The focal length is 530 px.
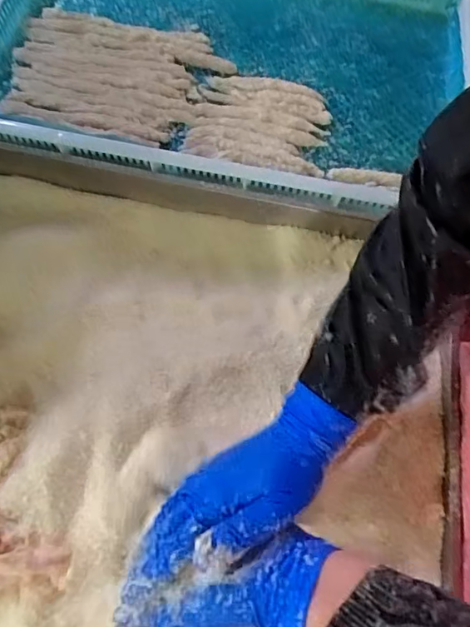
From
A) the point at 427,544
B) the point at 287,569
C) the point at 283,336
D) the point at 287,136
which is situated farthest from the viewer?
the point at 287,136

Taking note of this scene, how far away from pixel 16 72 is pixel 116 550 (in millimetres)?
517

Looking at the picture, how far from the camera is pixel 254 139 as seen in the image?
568 millimetres

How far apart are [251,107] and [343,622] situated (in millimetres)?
492

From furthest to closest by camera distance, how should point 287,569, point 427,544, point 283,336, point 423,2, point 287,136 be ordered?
point 423,2 → point 287,136 → point 283,336 → point 427,544 → point 287,569

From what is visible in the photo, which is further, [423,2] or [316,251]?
[423,2]

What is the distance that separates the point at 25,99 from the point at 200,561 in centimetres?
50.6

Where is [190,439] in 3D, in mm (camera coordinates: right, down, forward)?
(-39, 111, 486)

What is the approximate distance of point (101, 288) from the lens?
56.1 centimetres

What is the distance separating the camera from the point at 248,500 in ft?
1.216

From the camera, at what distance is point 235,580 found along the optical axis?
35.7cm

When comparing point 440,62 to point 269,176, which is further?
point 440,62

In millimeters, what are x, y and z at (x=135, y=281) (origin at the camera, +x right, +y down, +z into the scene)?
(-108, -35, 571)

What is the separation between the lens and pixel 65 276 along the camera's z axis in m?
0.556

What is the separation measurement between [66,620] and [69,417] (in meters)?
0.158

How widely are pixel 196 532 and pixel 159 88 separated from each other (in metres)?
0.461

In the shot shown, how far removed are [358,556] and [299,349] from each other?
7.11 inches

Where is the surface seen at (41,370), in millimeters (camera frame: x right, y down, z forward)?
(-191, 55, 529)

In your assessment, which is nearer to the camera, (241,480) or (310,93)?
(241,480)

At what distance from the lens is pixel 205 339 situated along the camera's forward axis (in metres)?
0.535

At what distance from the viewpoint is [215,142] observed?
0.561m

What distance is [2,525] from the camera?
0.439 meters

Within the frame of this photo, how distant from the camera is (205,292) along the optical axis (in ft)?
1.860
